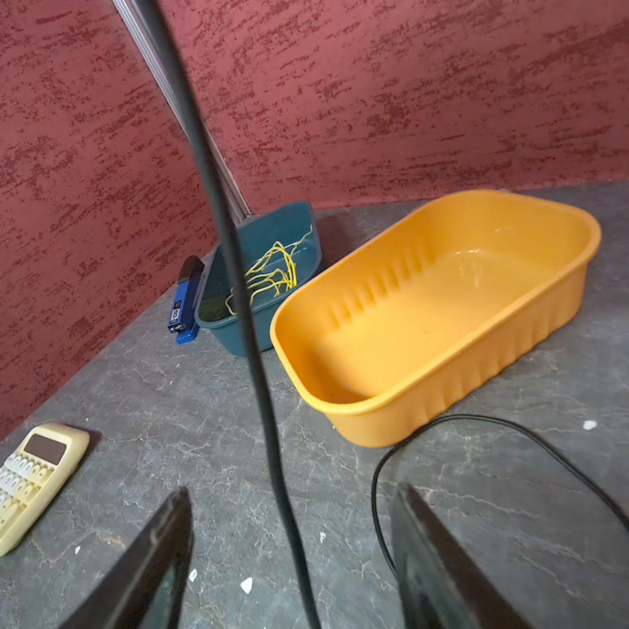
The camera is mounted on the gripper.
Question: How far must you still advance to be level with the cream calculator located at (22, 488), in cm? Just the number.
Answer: 20.8

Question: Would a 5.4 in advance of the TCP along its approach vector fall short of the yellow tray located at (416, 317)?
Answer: yep

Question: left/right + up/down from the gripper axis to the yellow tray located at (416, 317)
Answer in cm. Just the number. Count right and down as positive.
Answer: [13.0, 7.8]

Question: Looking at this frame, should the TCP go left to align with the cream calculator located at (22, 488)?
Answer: yep

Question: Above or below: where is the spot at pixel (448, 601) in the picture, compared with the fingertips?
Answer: below

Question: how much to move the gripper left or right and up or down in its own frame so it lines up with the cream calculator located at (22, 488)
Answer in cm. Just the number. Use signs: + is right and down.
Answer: [-29.2, 26.0]

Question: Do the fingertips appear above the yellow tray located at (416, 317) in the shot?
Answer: nope

